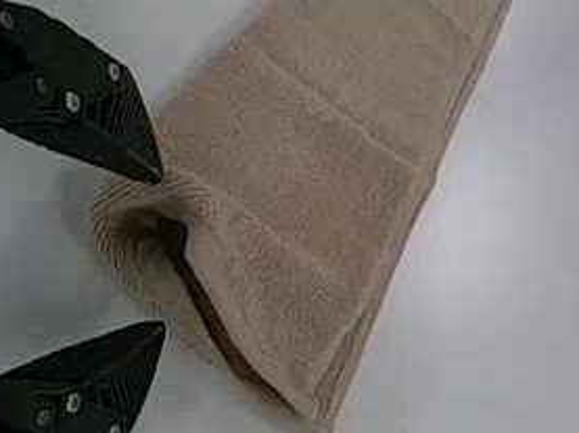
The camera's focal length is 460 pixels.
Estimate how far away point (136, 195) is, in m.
0.193
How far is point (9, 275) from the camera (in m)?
0.197
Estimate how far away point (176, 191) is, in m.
0.189
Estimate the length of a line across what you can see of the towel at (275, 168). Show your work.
Real span ≈ 17.1 cm
Edges: (156, 120), (413, 225)
Apparent span = √((413 − 156)² + (225 − 120)²) = 278 px
